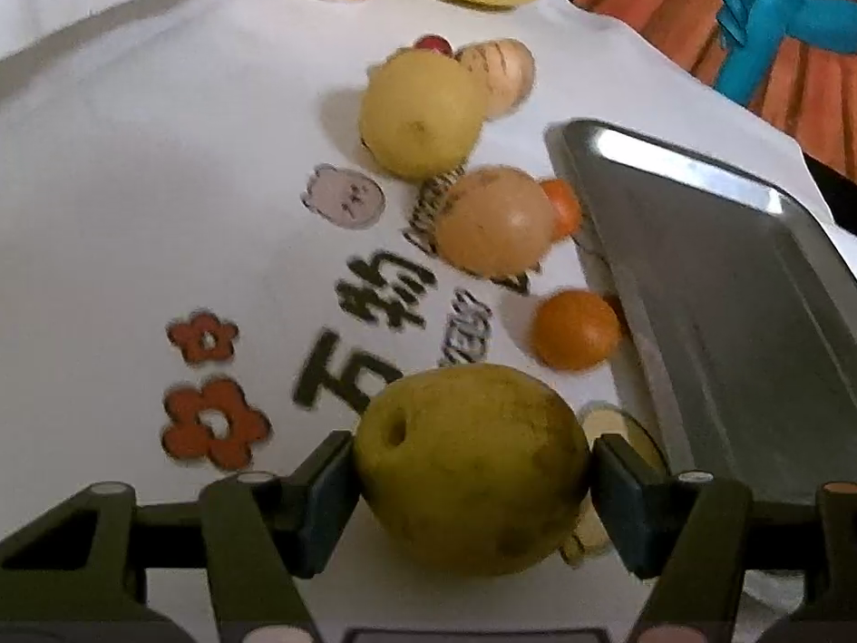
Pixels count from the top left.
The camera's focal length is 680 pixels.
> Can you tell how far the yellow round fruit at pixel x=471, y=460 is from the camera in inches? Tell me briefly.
Estimated at 4.9 inches.
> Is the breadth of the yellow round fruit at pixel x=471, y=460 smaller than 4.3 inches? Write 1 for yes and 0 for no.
1
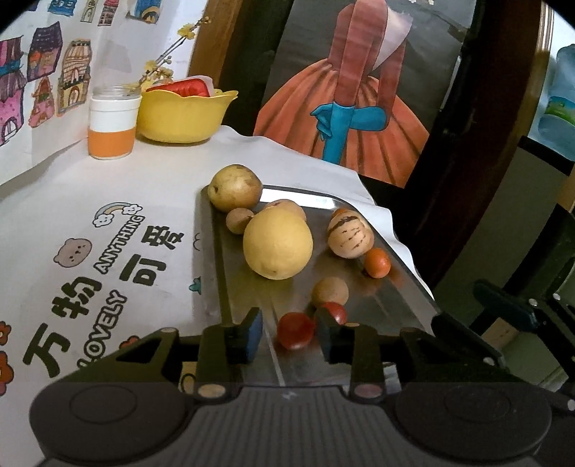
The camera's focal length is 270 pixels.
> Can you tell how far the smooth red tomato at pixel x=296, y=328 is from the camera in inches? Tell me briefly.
Estimated at 6.4 inches.
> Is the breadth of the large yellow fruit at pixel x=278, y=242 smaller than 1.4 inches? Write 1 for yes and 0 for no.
0
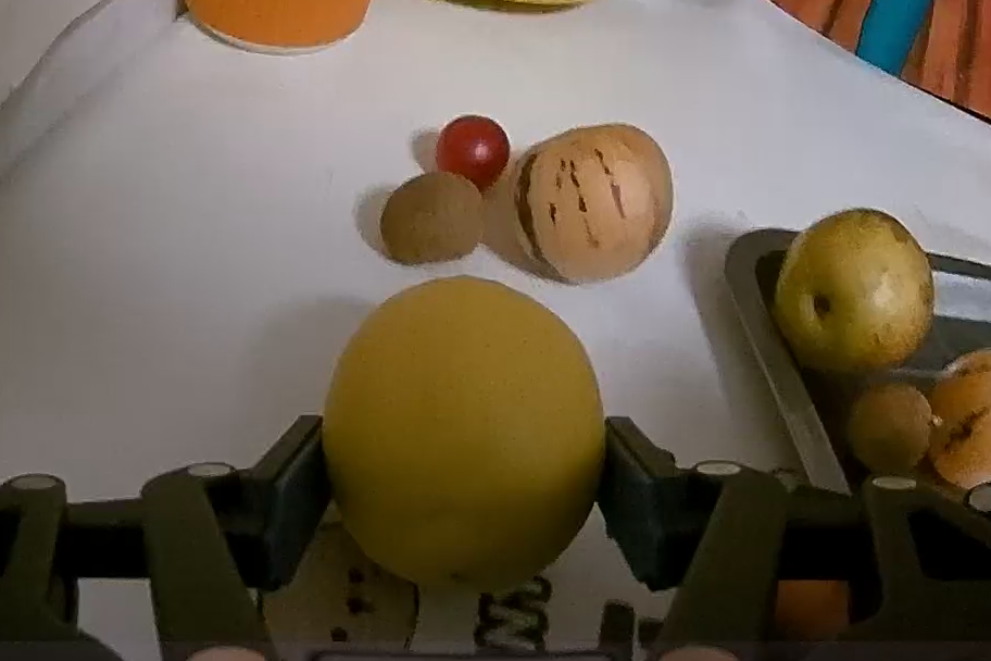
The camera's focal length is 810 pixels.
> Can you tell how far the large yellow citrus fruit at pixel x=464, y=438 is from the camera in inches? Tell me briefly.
Estimated at 5.0 inches.
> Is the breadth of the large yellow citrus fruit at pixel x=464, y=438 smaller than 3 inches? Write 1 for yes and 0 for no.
1
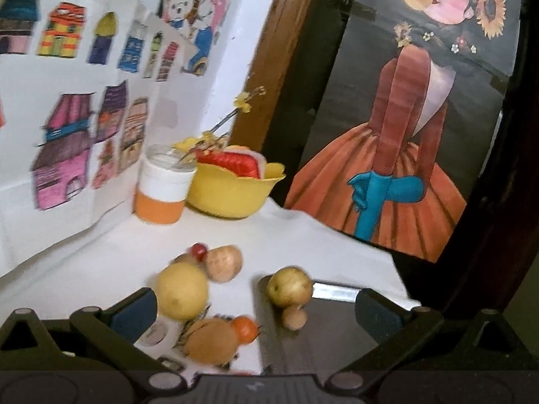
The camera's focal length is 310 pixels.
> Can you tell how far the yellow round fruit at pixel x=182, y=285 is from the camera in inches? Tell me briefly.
Estimated at 10.9 inches.
